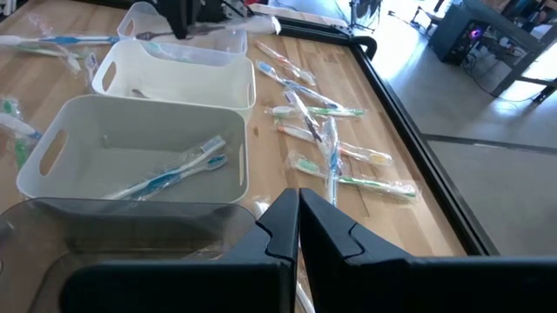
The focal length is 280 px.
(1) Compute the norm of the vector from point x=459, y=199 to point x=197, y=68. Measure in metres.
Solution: 0.454 m
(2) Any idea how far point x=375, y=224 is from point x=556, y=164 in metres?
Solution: 2.748 m
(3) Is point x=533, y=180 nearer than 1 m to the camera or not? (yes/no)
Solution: no
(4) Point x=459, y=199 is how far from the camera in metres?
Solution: 0.428 m
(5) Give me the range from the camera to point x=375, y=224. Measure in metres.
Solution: 0.380 m
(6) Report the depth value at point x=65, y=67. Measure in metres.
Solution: 0.454 m
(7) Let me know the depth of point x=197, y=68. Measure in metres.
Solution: 0.453 m
